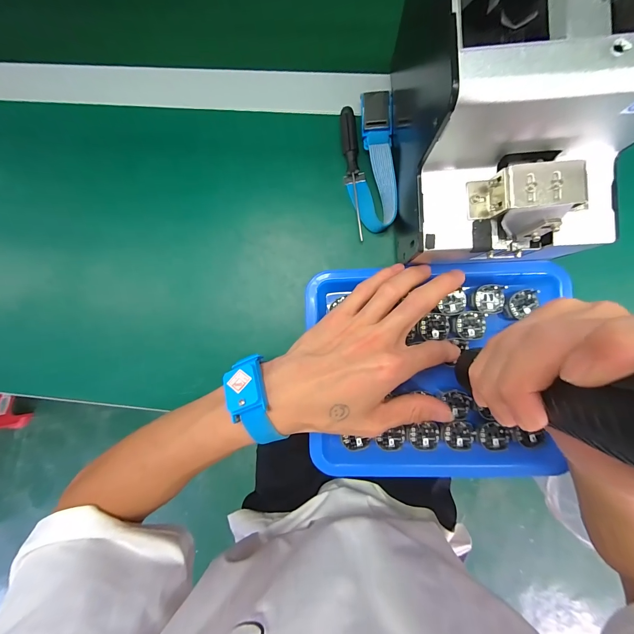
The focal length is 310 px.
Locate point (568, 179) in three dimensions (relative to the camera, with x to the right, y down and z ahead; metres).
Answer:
(0.144, -0.078, 0.175)

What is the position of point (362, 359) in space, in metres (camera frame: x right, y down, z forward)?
(0.032, 0.029, 0.212)

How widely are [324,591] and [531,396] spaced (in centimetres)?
24.0

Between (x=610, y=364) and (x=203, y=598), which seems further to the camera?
(x=203, y=598)

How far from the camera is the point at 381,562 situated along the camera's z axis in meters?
0.274

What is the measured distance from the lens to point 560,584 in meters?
0.976

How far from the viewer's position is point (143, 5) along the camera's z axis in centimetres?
39.0

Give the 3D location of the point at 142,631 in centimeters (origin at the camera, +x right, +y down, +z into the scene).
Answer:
(-11.5, 20.7, 20.1)

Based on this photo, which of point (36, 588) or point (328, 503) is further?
point (328, 503)

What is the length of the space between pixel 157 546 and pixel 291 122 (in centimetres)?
39.3

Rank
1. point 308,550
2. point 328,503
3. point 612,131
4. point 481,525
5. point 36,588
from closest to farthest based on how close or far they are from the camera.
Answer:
point 612,131
point 36,588
point 308,550
point 328,503
point 481,525

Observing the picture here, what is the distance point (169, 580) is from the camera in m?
0.236

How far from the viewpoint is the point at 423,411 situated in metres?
0.228

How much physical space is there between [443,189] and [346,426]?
0.175m

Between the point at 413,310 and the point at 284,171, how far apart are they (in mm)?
192

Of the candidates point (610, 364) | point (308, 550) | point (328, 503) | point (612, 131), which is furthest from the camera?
point (328, 503)

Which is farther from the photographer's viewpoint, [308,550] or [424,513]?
[424,513]

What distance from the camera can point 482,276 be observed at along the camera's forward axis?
0.258 metres

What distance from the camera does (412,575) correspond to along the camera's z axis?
26.0 centimetres

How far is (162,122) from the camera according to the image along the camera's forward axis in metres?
0.304

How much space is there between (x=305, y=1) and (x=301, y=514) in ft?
2.061

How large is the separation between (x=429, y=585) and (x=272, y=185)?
382 millimetres

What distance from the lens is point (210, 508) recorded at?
1.068 m
